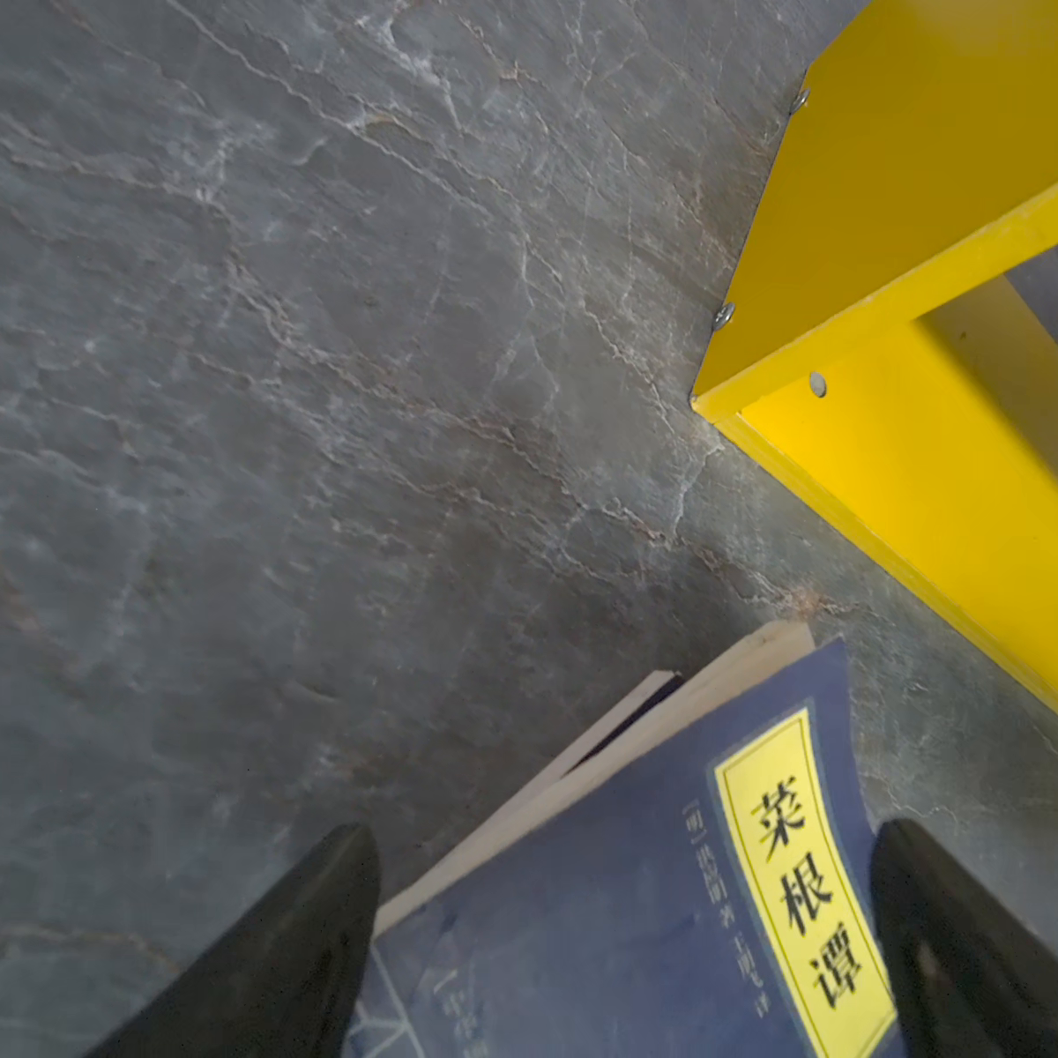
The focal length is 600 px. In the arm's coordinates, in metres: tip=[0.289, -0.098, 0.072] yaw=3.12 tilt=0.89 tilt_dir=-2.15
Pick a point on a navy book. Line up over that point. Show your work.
Navy book: pixel (670, 923)
Spot straight below the gripper: (510, 822)
Offset right in the image: about 0.040 m
Offset up in the image: about -0.024 m
Image right, in the arm's axes = (cos(yaw), sin(yaw)) = (cos(3.12), sin(3.12)) = (-1.000, 0.022)
Image up, in the arm's axes = (-sin(yaw), cos(yaw)) = (-0.022, -1.000)
Move = offset right * image right + offset up * image up = 0.040 * (-1.000, 0.022) + (-0.024) * (-0.022, -1.000) = (-0.039, 0.025) m
Target = tip + move = (0.289, -0.098) + (-0.039, 0.025) = (0.250, -0.073) m
Distance to move = sqrt((-0.039)^2 + 0.025^2) = 0.046 m
Lined up before moving (within 0.02 m)? 0.046 >= 0.02, so no
